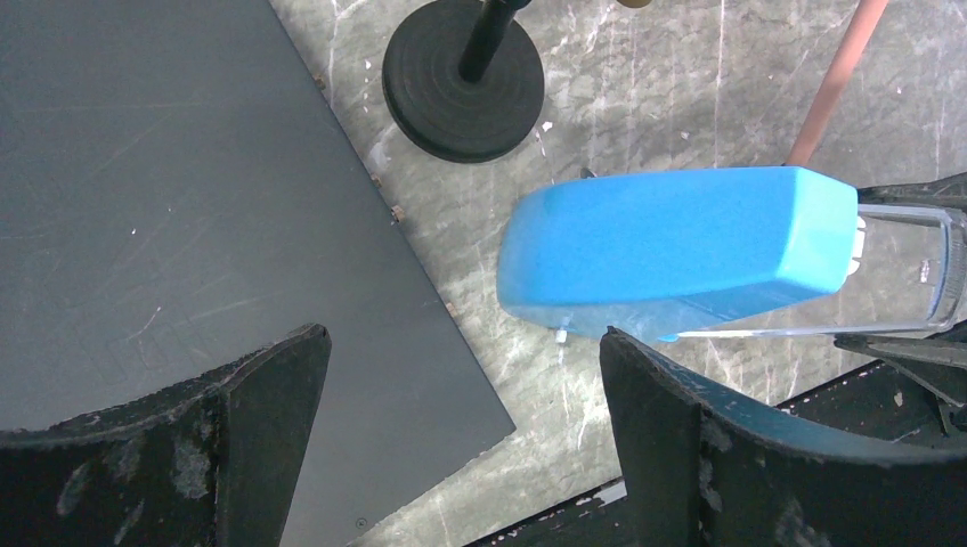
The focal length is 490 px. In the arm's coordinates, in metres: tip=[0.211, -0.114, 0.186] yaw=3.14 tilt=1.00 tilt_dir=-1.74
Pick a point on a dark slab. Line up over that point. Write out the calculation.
Dark slab: pixel (200, 233)
Where the gripper would land: (413, 327)
Error right in the picture: about -0.112 m
Error up in the picture: about 0.048 m
Picture right, in the arm's axes = (cos(yaw), sin(yaw)) = (cos(3.14), sin(3.14)) = (-1.000, 0.002)
Picture up, in the arm's axes = (-sin(yaw), cos(yaw)) = (-0.002, -1.000)
Move = error right * picture right + error up * picture up = -0.112 * (-1.000, 0.002) + 0.048 * (-0.002, -1.000) = (0.112, -0.048) m
New position = tip + move = (0.211, -0.114) + (0.112, -0.048) = (0.323, -0.162) m
Length of the move = sqrt(0.112^2 + (-0.048)^2) = 0.122 m
Lined up before moving (within 0.02 m)? 0.122 >= 0.02, so no
